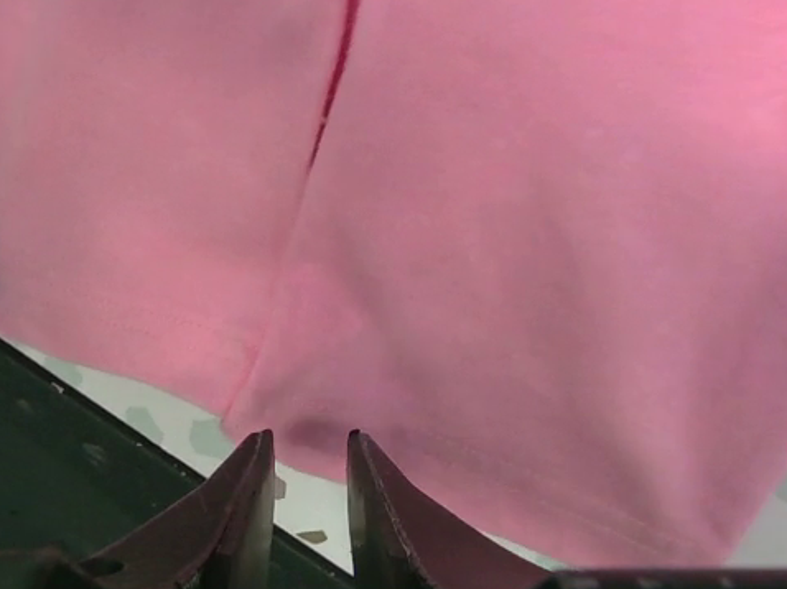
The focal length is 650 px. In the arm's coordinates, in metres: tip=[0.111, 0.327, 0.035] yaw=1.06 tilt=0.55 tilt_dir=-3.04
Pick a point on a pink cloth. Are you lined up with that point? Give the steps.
Pink cloth: at (540, 268)
Going straight down, the gripper lands at: (334, 410)
Gap right in the picture ≈ 0.045 m
Gap up in the picture ≈ 0.041 m
Picture right, in the arm's axes = (cos(yaw), sin(yaw)) = (cos(1.06), sin(1.06)) = (0.489, 0.872)
Picture up, in the arm's axes = (-sin(yaw), cos(yaw)) = (-0.872, 0.489)
Move = gap right × picture right + gap up × picture up = 0.045 × (0.489, 0.872) + 0.041 × (-0.872, 0.489) = (-0.014, 0.059) m
New position = tip + move = (0.111, 0.327) + (-0.014, 0.059) = (0.097, 0.386) m
Length of the move = √((-0.014)² + 0.059²) = 0.061 m
Lined up (within 0.02 m)? 0.061 ≥ 0.02, so no
